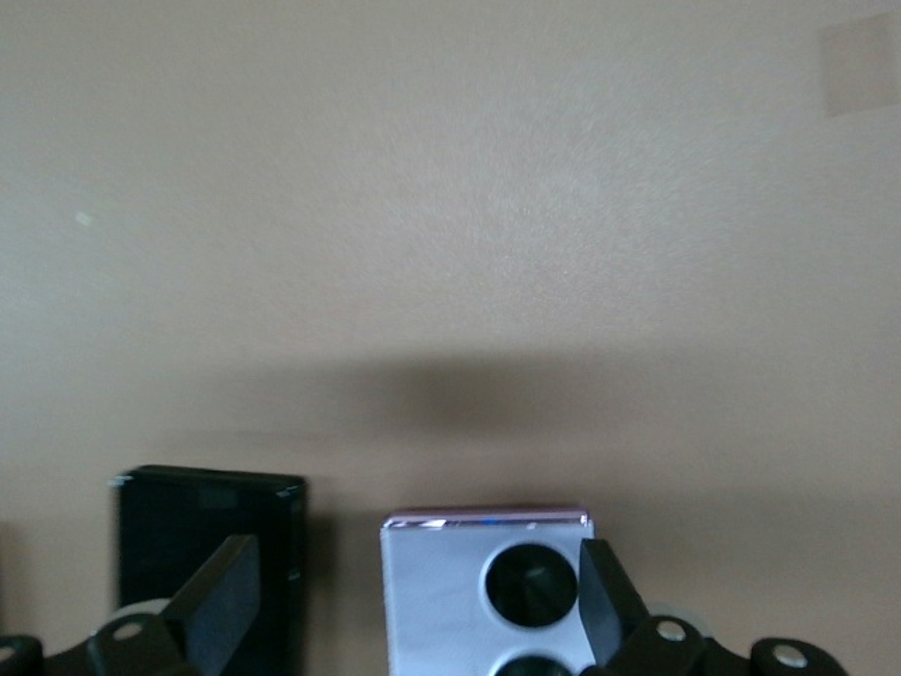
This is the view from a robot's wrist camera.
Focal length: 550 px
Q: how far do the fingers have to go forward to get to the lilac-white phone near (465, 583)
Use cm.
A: Roughly 2.2 cm ahead of the tips.
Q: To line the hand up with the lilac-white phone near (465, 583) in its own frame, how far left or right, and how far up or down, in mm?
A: You'd move 14 mm right and 23 mm down.
